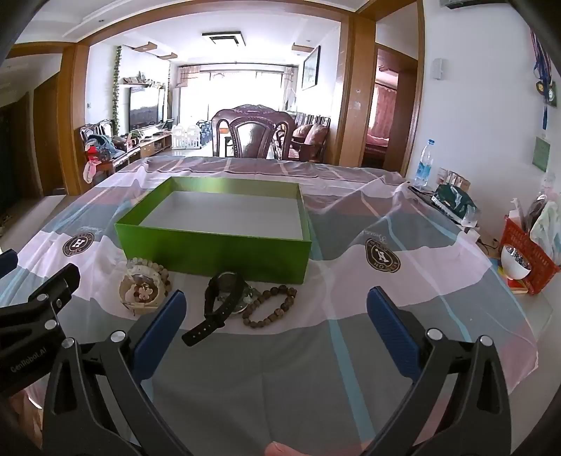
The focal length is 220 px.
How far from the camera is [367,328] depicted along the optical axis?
23.1 centimetres

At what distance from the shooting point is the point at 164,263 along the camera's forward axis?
27.8 cm

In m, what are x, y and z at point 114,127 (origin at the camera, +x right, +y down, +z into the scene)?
(-2.910, -1.783, 2.715)

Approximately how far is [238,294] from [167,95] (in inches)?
235.20

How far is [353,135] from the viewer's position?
2135 millimetres

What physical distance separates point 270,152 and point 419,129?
90.3 centimetres

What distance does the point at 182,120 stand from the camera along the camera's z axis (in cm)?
485.8

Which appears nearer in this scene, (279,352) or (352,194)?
(279,352)

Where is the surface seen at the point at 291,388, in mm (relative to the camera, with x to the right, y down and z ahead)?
(13, 154, 167)

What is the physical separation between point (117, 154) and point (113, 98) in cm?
132.0

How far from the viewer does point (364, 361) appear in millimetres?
191

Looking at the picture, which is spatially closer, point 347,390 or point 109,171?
point 347,390

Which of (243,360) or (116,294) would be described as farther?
(116,294)

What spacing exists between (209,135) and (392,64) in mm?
4248

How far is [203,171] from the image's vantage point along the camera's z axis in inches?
27.22

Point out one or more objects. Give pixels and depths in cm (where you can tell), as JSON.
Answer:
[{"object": "dark pouch", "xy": [452, 203], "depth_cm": 48.4}, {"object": "brown bead bracelet", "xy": [270, 307]}, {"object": "black watch", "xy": [224, 298]}, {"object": "pale bead bracelet", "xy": [153, 266]}, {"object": "white bowl", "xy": [514, 261]}, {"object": "open green box", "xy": [214, 253], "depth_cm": 26.4}]

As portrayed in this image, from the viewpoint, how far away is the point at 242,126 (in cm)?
106.5

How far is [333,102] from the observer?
2.264 m
